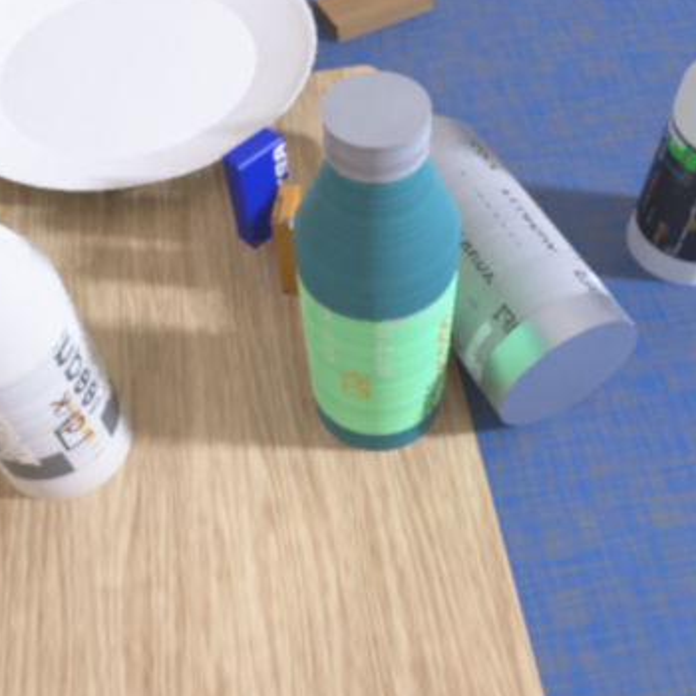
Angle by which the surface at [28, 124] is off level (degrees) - 1°
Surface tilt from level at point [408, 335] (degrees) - 90°
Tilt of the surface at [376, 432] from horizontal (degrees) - 90°
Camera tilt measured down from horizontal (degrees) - 56°
